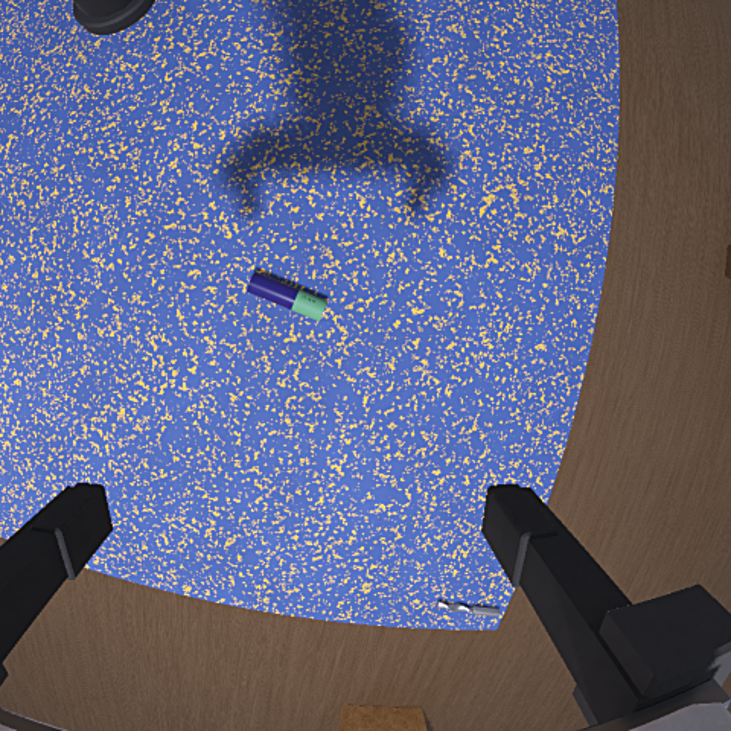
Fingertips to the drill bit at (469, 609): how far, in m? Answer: 0.42m, roughly.
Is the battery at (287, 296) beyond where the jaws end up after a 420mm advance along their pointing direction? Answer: no
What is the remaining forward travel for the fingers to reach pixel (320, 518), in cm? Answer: Pixel (320, 518) is 28cm ahead.
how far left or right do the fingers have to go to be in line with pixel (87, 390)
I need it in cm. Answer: Approximately 22cm to the left.
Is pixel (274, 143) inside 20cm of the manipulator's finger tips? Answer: no
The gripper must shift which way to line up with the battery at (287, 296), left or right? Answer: Left, judging by the image.
